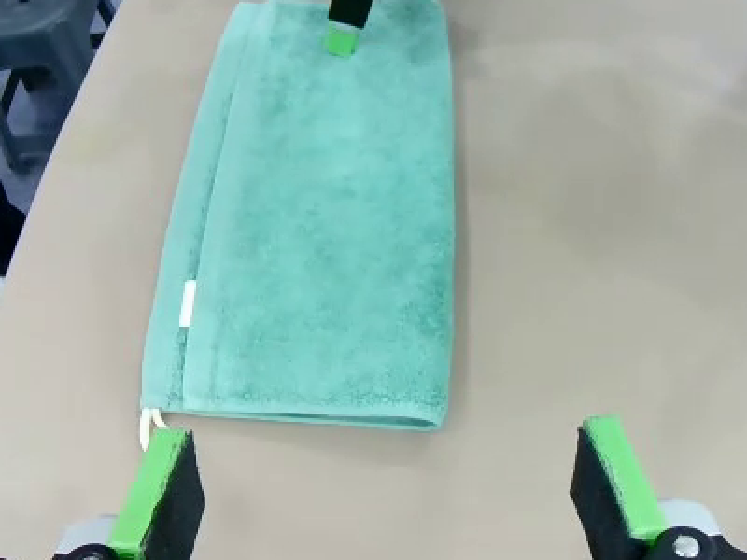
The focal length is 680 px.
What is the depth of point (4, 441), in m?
0.356
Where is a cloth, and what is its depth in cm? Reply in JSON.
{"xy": [310, 234], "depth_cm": 43.3}
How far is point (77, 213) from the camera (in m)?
0.435
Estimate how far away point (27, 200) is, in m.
1.454
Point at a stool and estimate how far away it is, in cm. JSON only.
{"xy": [28, 28], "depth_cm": 115.6}
